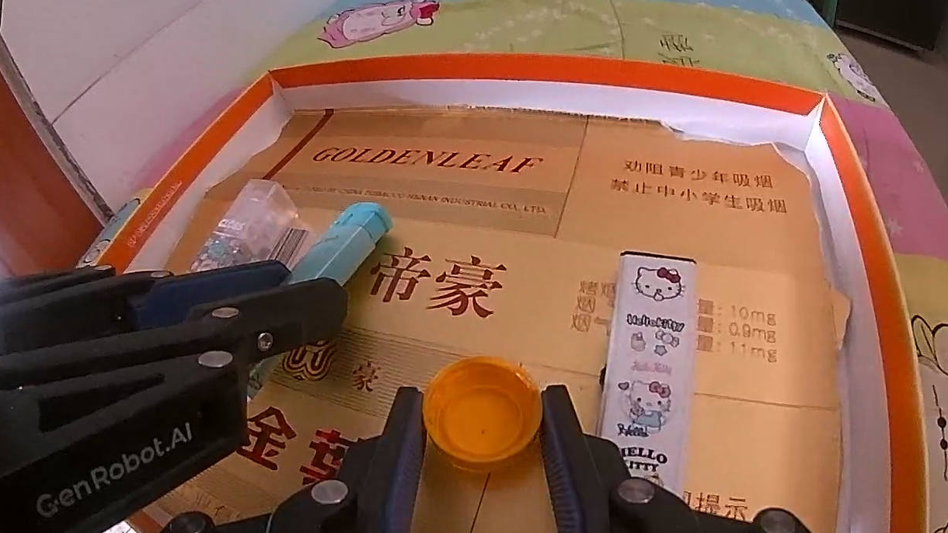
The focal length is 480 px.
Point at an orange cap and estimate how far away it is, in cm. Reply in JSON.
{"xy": [482, 405], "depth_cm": 12.3}
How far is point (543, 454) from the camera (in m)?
0.116
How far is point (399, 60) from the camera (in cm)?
22.1
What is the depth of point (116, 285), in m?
0.112
